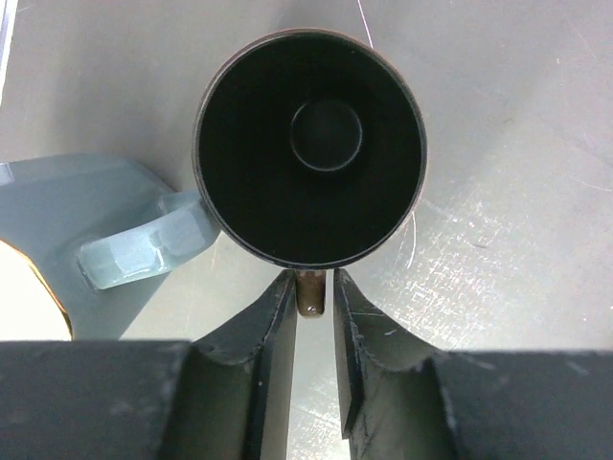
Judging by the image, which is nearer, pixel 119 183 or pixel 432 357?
pixel 432 357

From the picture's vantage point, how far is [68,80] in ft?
0.611

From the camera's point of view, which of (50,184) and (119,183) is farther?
(119,183)

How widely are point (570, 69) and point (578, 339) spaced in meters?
0.146

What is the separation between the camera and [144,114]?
0.618 feet

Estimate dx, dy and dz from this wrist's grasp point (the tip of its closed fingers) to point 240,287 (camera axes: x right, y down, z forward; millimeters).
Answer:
(-42, 14, 69)

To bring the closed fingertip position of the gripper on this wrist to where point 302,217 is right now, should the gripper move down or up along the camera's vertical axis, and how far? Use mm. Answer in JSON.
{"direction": "up", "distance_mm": 24}

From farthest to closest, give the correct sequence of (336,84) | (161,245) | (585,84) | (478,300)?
(478,300), (585,84), (336,84), (161,245)

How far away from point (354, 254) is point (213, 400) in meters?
0.073

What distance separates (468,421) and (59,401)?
0.034m

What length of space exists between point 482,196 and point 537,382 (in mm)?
172

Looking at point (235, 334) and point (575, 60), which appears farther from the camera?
point (575, 60)

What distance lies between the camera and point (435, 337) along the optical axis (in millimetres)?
212

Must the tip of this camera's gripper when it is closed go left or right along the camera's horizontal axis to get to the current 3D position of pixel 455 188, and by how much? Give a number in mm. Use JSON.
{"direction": "right", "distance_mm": 71}

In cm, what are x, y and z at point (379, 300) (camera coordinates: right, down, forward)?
(3.7, 3.8, 20.5)

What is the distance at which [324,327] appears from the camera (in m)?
0.222

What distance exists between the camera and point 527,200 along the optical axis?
0.611 feet

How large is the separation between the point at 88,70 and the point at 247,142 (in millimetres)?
108

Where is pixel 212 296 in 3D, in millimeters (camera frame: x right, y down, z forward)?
(-59, 39, 222)

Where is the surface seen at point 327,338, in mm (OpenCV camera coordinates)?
(9, 65, 225)

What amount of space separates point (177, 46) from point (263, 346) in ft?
0.520

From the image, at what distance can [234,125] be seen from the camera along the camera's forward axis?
0.412ft

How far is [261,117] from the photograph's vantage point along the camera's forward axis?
0.143 m

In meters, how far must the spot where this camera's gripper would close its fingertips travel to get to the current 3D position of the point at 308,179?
0.046

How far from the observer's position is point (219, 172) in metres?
0.118

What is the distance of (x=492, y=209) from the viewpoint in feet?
0.620

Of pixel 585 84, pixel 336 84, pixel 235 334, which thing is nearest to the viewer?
pixel 235 334
